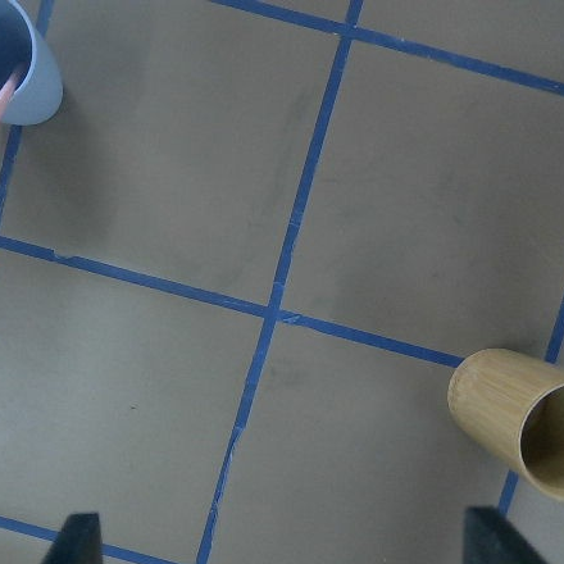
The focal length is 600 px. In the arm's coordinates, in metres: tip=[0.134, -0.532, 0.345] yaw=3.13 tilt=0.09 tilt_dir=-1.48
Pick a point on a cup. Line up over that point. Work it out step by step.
Cup: pixel (560, 426)
Going straight down, the gripper lands at: (254, 367)
Gap right in the image: about 0.236 m
Gap up in the image: about -0.045 m
Image right, in the arm's axes = (cos(yaw), sin(yaw)) = (cos(3.13), sin(3.13)) = (-1.000, 0.012)
Image up, in the arm's axes = (-sin(yaw), cos(yaw)) = (-0.012, -1.000)
Move = gap right * image right + gap up * image up = 0.236 * (-1.000, 0.012) + (-0.045) * (-0.012, -1.000) = (-0.235, 0.048) m
New position = tip + move = (0.134, -0.532) + (-0.235, 0.048) = (-0.101, -0.484) m
Length of the move = sqrt((-0.235)^2 + 0.048^2) = 0.240 m
Lined up to begin with (within 0.02 m)? 0.240 >= 0.02, so no
